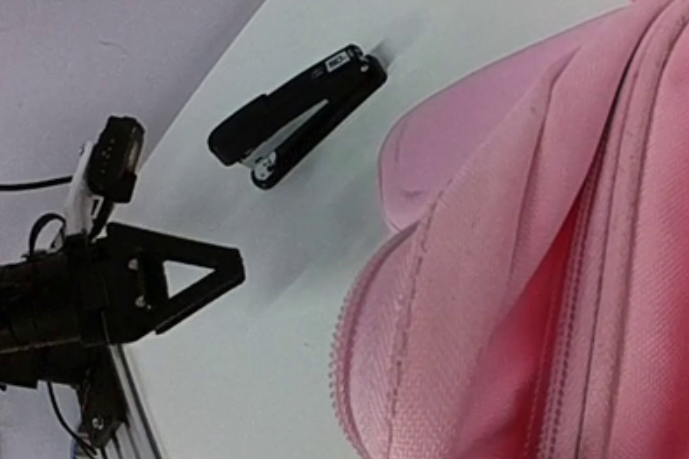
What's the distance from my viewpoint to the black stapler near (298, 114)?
Approximately 48 cm
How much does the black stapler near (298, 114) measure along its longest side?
Approximately 14 cm
